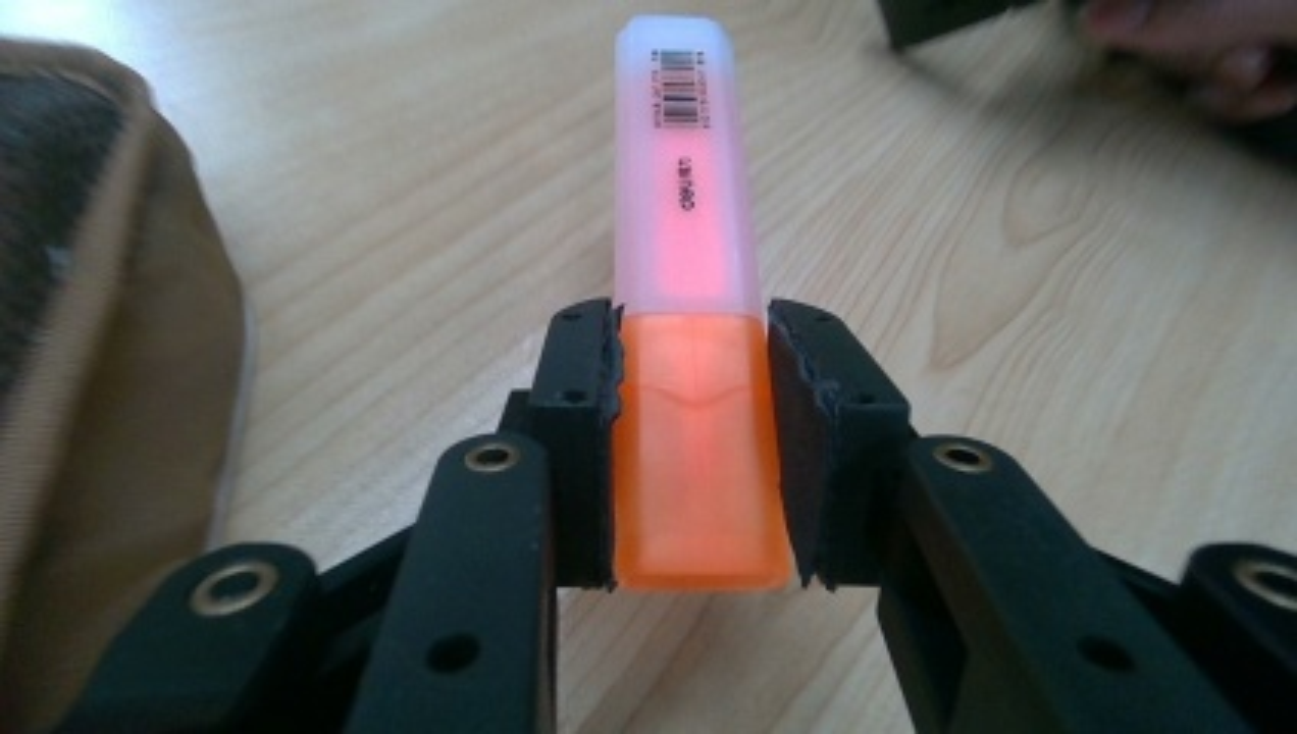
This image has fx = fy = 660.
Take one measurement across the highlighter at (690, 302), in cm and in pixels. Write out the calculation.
Real span ≈ 2.0 cm
Edges: (622, 305), (760, 300)
Span in the image = √((760 - 622)² + (305 - 300)²) = 138 px
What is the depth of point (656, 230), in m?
0.102
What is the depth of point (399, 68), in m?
0.202
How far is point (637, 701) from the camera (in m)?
0.114
